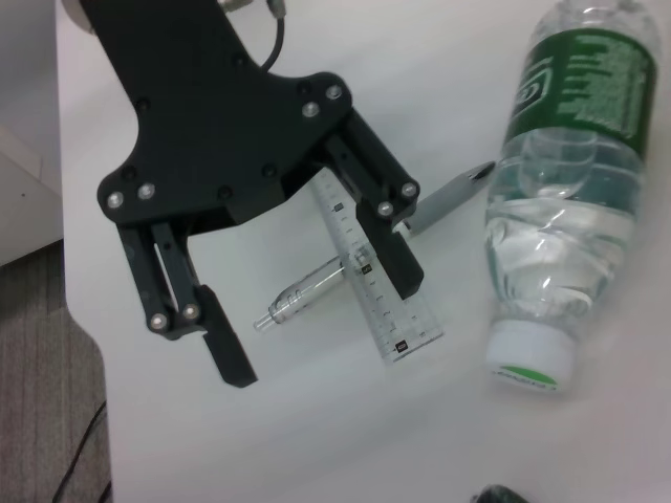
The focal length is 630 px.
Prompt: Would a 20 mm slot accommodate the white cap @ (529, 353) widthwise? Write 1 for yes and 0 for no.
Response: 0

